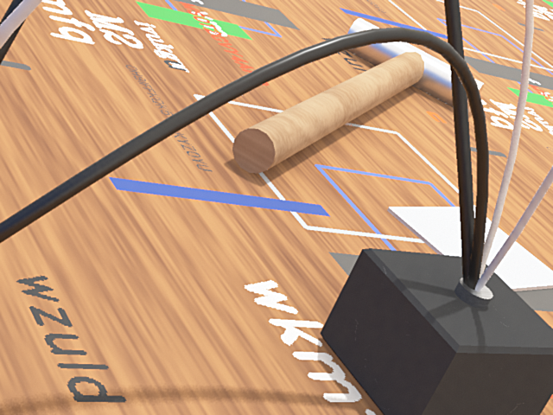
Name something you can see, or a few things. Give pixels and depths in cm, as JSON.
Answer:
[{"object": "hammer", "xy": [344, 102], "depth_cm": 73.6}]

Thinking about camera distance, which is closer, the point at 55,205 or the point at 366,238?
the point at 55,205

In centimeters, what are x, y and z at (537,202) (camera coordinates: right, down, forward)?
(10.0, -0.2, 45.5)

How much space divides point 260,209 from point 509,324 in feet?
0.54

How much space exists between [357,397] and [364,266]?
0.176 feet

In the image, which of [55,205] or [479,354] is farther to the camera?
[479,354]

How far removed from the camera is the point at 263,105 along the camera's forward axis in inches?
29.29

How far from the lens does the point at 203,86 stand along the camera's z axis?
729 mm

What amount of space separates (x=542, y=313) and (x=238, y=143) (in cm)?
18.6

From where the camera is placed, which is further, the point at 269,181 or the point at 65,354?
the point at 269,181

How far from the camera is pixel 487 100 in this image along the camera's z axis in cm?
97.3

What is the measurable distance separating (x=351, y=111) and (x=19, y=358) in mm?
376

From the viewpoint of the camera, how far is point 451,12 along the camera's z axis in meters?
0.46

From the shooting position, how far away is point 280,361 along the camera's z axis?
0.48 meters

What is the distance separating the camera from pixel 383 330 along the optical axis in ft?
1.58

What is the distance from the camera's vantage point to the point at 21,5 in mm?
283

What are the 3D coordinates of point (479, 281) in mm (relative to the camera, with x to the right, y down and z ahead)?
(83, 30, 484)

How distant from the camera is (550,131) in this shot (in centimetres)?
96.7
